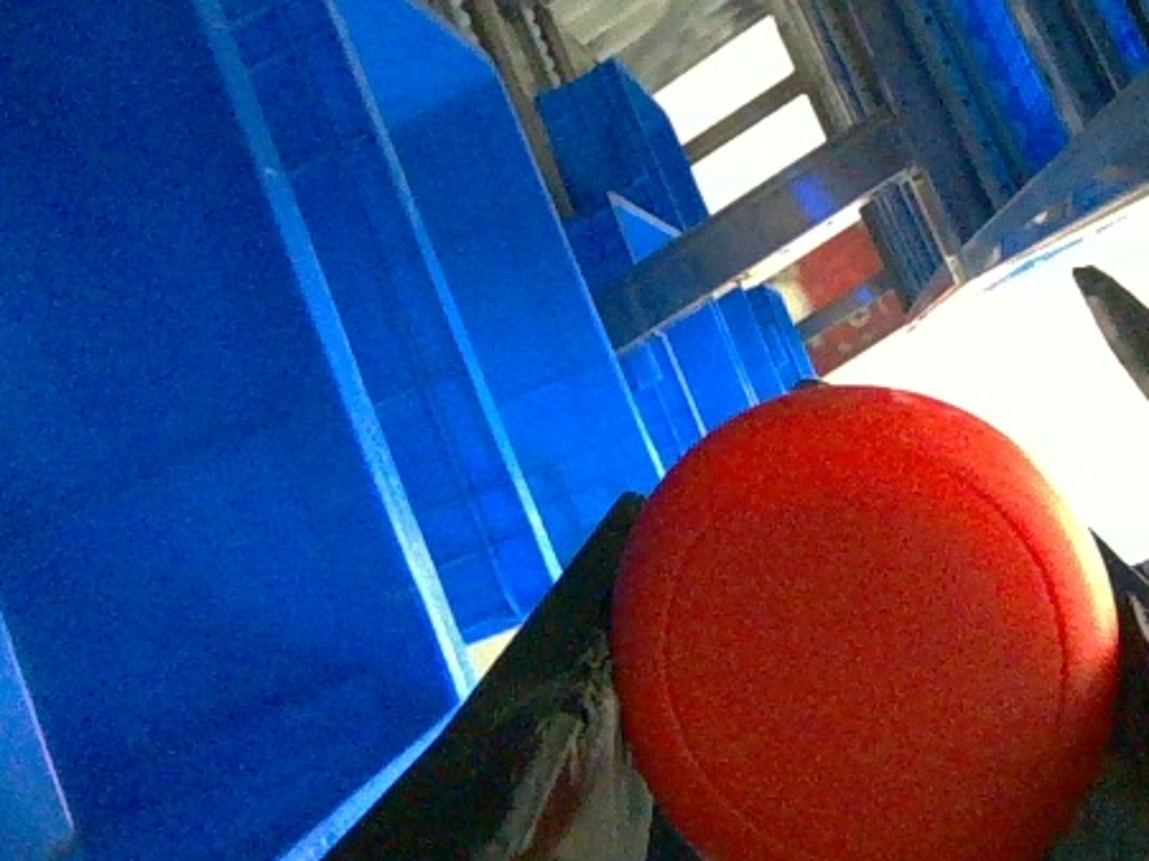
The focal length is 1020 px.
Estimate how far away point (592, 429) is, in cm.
83.3
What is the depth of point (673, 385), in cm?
107.1
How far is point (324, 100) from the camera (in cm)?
54.8
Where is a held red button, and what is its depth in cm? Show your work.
Location: (859, 678)
Endpoints: (612, 647), (1117, 647)
Size in pixels = 1117 − 612 = 505 px
True size ≈ 3.6 cm
Depth = focal length × true size / size in pixels = 1020 × 3.6 / 505 = 7.3 cm
